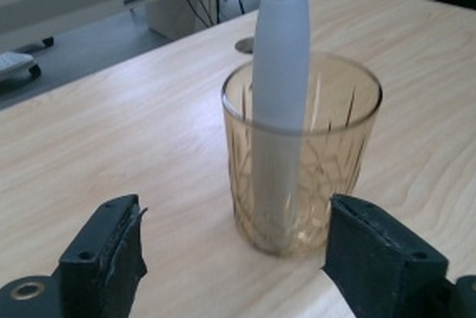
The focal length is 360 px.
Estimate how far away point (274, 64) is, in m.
0.16
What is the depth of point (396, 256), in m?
0.07
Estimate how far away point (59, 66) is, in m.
1.70
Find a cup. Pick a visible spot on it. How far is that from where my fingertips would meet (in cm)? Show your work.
Where the fingertips would meet: pixel (228, 225), depth ~ 11.4 cm
Cup: pixel (281, 216), depth ~ 21.2 cm
Ahead = object depth - fingertip depth = 21.2 - 11.4 = 9.8 cm
Right of the fingertips ~ 4.0 cm
Down from the fingertips ~ 0.2 cm
Distance = sqrt(ahead**2 + right**2 + down**2) = sqrt(9.8**2 + 4.0**2 + 0.2**2) = 10.6 cm
